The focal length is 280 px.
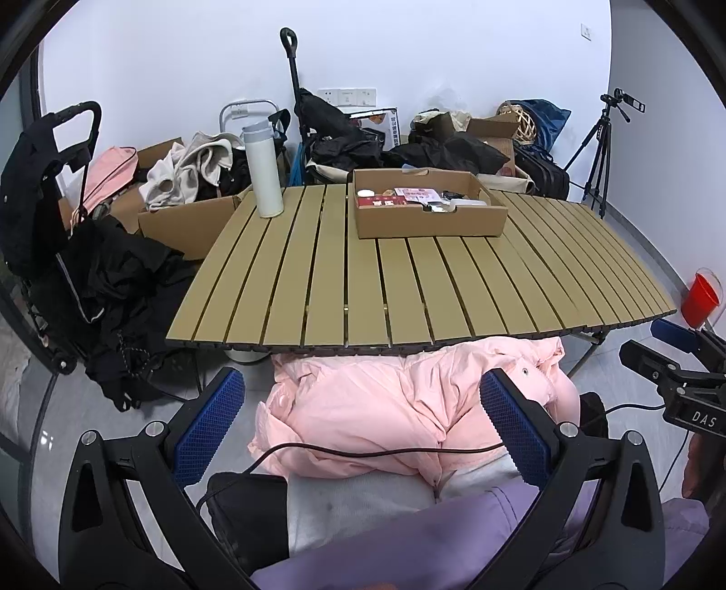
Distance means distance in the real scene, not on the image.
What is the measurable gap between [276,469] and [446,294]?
34.8 cm

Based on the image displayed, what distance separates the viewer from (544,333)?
1.208 ft

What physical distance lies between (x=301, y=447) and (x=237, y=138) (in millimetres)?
995

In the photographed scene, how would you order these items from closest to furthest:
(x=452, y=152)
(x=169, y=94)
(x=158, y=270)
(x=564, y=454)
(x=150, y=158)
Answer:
(x=564, y=454)
(x=158, y=270)
(x=452, y=152)
(x=169, y=94)
(x=150, y=158)

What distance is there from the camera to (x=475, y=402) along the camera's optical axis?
0.270 m

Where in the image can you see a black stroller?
(59, 218)

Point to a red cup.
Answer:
(701,295)

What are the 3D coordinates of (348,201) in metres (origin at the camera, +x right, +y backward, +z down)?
(-0.029, -0.660, -0.215)

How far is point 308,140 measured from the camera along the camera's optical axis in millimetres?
883

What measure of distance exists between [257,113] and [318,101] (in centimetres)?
37.0

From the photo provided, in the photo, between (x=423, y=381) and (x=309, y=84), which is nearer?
(x=423, y=381)

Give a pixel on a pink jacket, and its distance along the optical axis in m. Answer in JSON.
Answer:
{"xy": [386, 418], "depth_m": 0.264}

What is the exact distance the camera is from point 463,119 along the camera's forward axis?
968mm

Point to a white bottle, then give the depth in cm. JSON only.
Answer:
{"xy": [263, 170], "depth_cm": 53.7}

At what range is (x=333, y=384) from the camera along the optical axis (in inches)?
13.05

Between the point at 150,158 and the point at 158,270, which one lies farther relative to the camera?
the point at 150,158

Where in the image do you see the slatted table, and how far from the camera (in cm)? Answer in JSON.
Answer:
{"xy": [409, 291], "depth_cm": 43.5}

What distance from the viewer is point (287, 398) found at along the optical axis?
31.6cm

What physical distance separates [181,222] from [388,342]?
736mm

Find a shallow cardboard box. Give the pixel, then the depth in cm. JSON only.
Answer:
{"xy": [429, 227], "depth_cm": 52.5}

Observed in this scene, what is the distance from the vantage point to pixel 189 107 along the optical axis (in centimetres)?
94.1

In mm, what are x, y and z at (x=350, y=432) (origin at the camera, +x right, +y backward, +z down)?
(-10, -250, 140)

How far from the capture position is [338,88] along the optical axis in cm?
98.6
